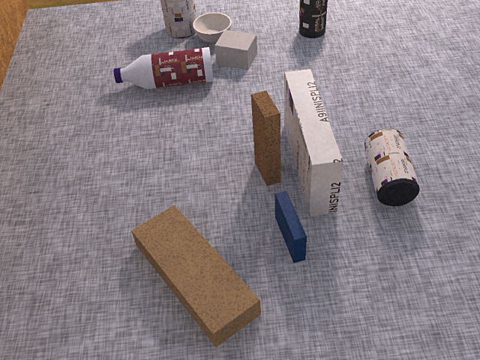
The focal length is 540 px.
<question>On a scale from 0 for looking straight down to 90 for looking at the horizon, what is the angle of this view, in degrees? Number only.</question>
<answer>42</answer>
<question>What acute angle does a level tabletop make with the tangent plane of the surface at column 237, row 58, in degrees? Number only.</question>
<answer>90</answer>
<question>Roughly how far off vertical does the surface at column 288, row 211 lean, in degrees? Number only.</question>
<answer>89</answer>
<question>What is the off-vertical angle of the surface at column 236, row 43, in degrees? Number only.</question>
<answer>90</answer>
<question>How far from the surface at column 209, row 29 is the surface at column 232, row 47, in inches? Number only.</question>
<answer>6</answer>
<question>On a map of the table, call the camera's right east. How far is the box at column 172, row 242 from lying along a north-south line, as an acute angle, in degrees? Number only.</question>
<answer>33</answer>
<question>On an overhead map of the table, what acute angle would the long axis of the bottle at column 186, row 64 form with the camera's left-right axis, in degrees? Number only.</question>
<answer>7</answer>
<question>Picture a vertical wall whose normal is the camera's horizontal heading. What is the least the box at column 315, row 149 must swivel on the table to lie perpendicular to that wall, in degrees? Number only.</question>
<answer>3</answer>
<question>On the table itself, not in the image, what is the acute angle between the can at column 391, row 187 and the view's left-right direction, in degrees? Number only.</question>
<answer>89</answer>
